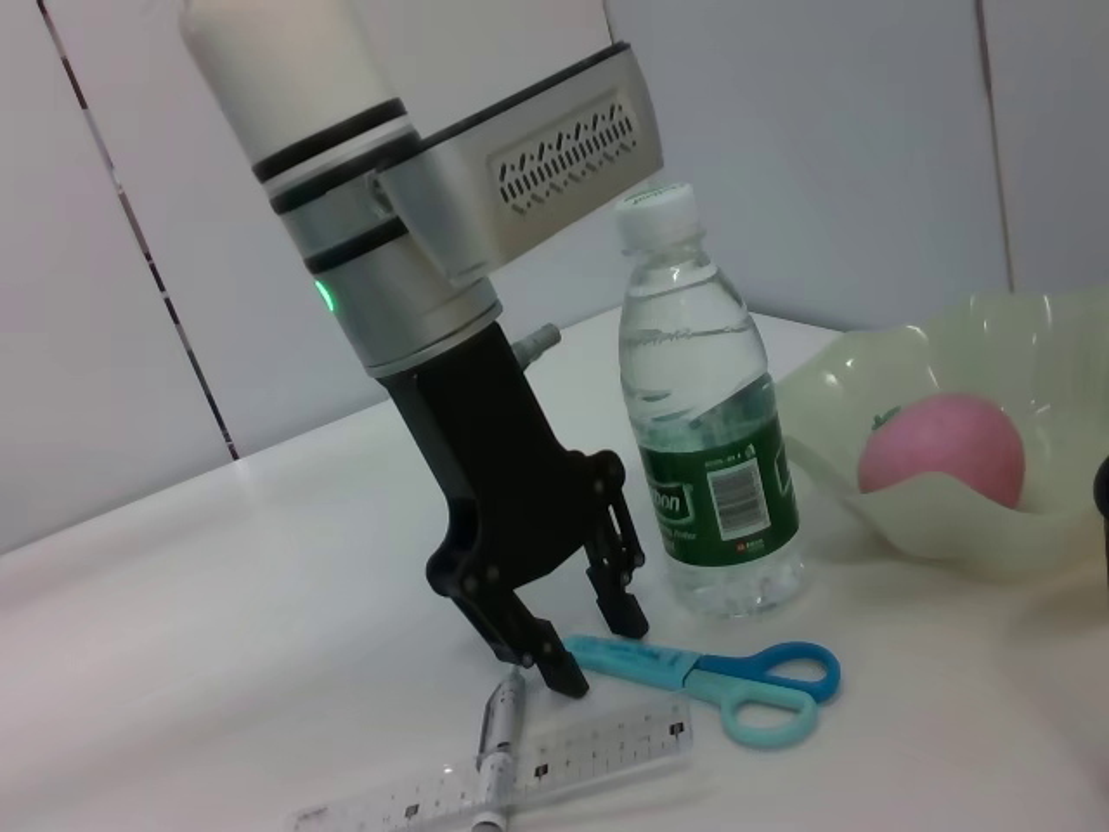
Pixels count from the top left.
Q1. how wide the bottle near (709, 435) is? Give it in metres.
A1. 0.058 m

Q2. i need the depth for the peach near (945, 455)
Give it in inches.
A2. 16.6 in

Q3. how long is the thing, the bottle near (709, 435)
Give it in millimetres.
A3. 178 mm

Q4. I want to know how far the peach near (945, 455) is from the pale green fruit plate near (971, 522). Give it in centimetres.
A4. 3.7 cm

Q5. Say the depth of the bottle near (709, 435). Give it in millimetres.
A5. 401 mm

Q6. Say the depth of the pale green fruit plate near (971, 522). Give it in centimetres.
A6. 39.4 cm

